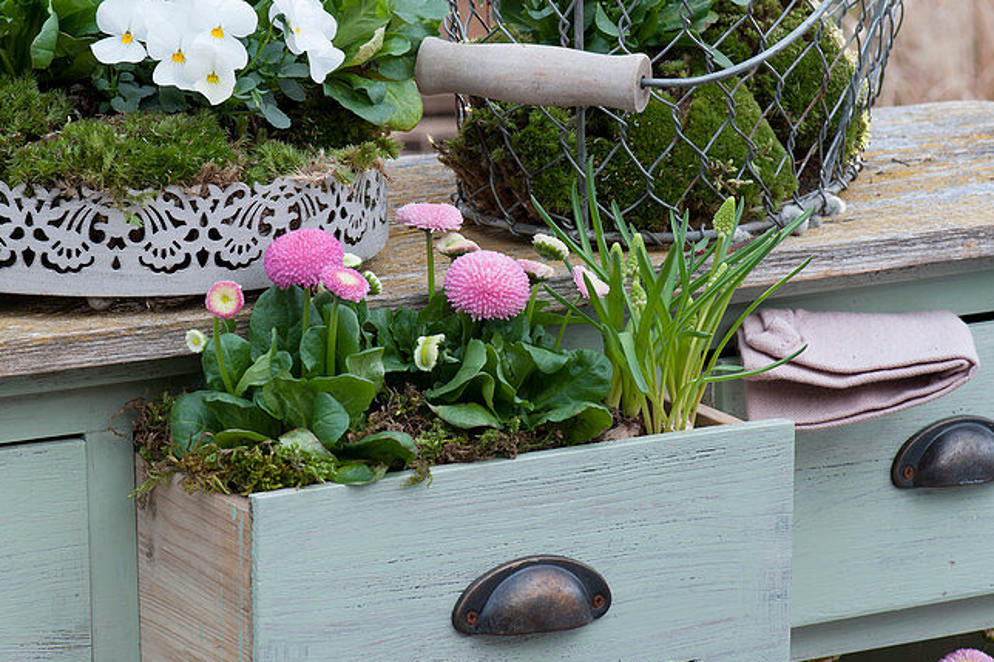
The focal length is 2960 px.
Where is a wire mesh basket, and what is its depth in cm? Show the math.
Pixel: (698, 34)
Opposite edges: (448, 34), (902, 3)
Size in the image = sqrt((902 - 448)**2 + (34 - 3)**2) = 455 px
Actual size ~ 26.5 cm
Depth = focal length * actual size / size in the image = 2960 * 26.5 / 455 = 172.4 cm
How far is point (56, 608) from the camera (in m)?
1.607
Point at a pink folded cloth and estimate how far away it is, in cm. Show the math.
Pixel: (851, 363)
Opposite edges: (746, 366), (977, 355)
Size in the image = sqrt((977 - 746)**2 + (366 - 355)**2) = 231 px
Actual size ~ 13.3 cm
Depth = focal length * actual size / size in the image = 2960 * 13.3 / 231 = 170.4 cm
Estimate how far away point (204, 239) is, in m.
1.581
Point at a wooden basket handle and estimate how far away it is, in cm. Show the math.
Pixel: (533, 74)
Opposite edges: (419, 65), (647, 88)
Size in the image = sqrt((647 - 419)**2 + (88 - 65)**2) = 229 px
Actual size ~ 12.4 cm
Depth = focal length * actual size / size in the image = 2960 * 12.4 / 229 = 160.3 cm
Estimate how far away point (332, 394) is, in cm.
152.5
